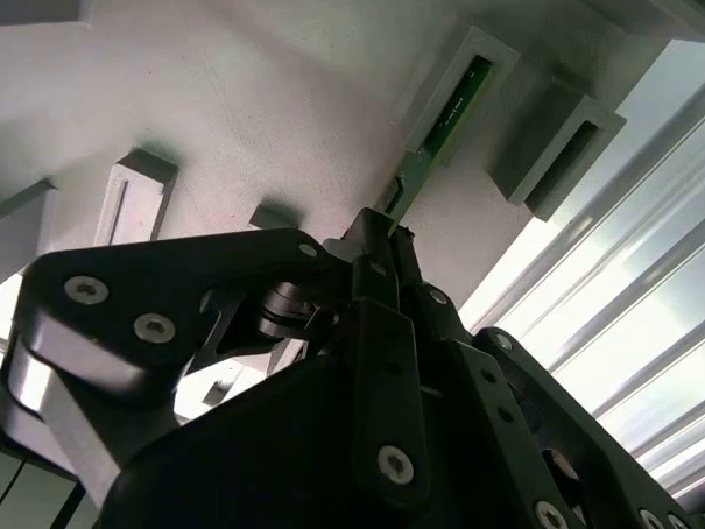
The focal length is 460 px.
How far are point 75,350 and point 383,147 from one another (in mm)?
114

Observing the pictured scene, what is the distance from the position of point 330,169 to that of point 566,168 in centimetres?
7.4

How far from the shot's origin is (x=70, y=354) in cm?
6.6

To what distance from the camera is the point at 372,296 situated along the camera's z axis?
0.11 m

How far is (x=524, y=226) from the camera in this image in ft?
0.55

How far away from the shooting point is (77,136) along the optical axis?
155 mm

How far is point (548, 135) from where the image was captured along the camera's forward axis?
0.14m

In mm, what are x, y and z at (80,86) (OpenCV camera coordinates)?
(-88, -57, 146)

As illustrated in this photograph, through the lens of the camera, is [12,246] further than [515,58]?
Yes

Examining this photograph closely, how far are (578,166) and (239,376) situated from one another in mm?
171

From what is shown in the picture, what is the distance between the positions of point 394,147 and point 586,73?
62 mm

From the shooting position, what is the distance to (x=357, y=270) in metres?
0.12

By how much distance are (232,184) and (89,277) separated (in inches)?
3.66

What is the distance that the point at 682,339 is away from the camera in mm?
202

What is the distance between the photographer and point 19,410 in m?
0.07

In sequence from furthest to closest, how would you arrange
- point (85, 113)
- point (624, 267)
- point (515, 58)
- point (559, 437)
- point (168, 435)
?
point (624, 267) → point (85, 113) → point (515, 58) → point (559, 437) → point (168, 435)

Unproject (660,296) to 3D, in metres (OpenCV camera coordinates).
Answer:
(0.127, 0.013, 0.191)

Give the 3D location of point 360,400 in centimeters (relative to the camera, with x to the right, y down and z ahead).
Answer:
(0.1, 2.1, 7.1)

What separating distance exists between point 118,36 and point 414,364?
0.13 meters

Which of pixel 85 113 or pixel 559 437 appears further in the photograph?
pixel 85 113

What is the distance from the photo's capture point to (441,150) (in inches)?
5.30

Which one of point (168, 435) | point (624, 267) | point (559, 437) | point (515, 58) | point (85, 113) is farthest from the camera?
point (624, 267)

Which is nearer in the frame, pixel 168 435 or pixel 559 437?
pixel 168 435
